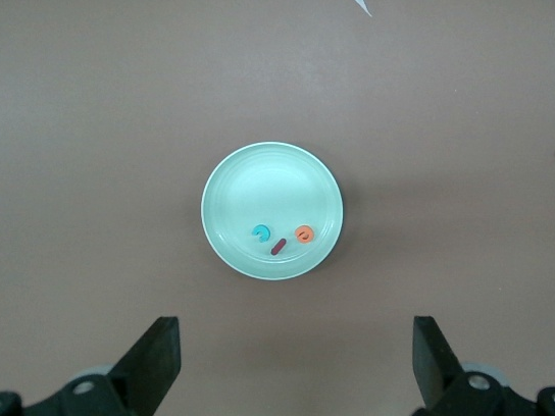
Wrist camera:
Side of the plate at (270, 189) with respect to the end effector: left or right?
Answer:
left
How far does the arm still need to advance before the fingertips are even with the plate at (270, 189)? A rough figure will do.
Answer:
16in
